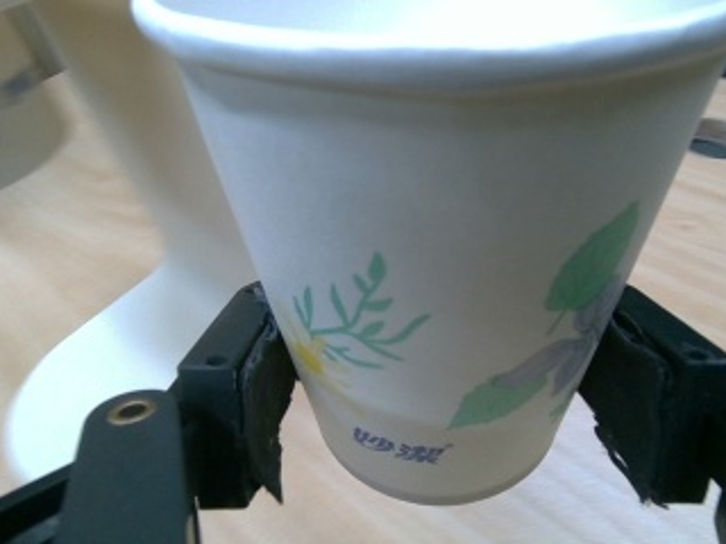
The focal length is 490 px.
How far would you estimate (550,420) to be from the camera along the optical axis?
7.3 centimetres

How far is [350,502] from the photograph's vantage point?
19.1 cm

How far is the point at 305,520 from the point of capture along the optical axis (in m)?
0.190

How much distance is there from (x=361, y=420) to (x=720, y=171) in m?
0.324

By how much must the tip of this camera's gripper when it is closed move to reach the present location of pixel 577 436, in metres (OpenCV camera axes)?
(0.072, 0.061, 0.084)

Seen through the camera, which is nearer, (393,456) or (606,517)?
(393,456)

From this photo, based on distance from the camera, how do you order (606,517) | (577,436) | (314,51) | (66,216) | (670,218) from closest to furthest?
(314,51) → (606,517) → (577,436) → (670,218) → (66,216)

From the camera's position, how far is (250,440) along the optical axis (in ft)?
0.230

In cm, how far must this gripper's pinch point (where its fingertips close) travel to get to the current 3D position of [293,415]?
13.1

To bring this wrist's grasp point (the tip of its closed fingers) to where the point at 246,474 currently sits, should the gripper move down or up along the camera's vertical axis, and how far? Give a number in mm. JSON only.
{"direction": "down", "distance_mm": 22}

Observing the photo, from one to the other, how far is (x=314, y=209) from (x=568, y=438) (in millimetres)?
188

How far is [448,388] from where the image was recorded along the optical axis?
0.060 metres

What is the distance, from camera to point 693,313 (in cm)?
22.6

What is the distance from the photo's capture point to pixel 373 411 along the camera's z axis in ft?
0.220

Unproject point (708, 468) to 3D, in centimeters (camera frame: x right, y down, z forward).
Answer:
(4.8, 2.7, 6.6)

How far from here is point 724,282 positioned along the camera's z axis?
236 millimetres

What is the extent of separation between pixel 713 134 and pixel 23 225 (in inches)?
18.46

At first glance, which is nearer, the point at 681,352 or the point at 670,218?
the point at 681,352

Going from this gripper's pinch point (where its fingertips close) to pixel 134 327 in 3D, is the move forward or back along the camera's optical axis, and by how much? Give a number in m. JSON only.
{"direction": "forward", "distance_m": 0.142}

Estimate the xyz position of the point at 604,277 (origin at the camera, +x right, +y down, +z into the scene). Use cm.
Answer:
(2.7, 0.1, 5.3)

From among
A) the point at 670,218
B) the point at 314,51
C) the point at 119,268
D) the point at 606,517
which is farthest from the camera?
the point at 119,268

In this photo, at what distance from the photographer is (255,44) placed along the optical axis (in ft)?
0.118

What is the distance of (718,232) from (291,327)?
282 mm

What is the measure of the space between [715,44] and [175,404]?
0.225 ft

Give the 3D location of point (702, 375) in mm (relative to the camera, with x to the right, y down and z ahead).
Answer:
(45, 14, 63)
